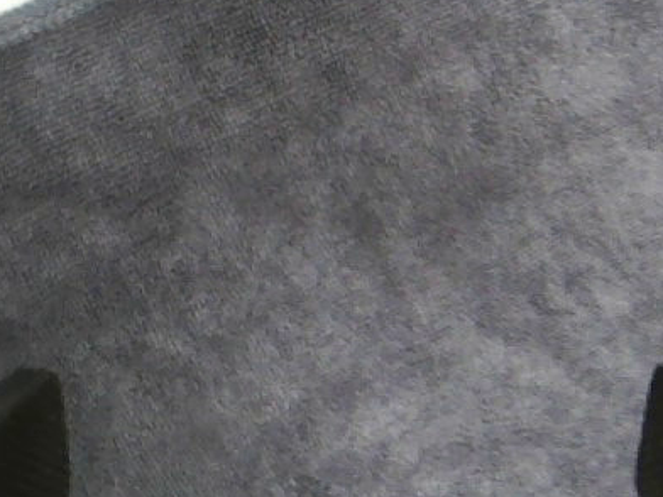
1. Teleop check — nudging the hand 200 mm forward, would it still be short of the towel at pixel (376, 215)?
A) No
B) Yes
A
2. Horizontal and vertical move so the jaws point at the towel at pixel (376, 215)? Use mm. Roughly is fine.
6 mm to the right / 1 mm up
